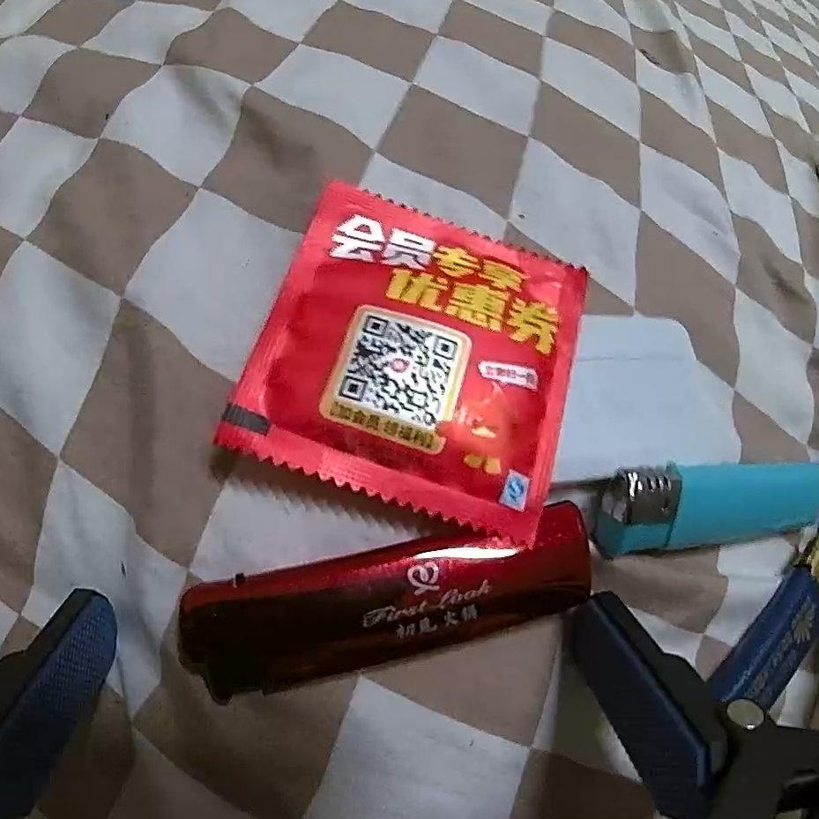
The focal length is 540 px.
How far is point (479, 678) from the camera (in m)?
0.096
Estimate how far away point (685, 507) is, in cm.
10.0
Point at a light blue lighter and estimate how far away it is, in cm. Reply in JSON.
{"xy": [651, 509], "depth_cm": 10.0}
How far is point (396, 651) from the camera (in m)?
0.095
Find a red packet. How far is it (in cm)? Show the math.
Location: (406, 369)
Endpoints: (271, 310), (562, 407)
Size in the image = √((562 - 271)² + (407 - 310)²) = 307 px
True size ≈ 6.2 cm
Depth = focal length · true size / size in the image = 540 · 6.2 / 307 = 10.9 cm
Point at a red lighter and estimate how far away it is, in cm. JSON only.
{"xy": [353, 612], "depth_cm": 9.5}
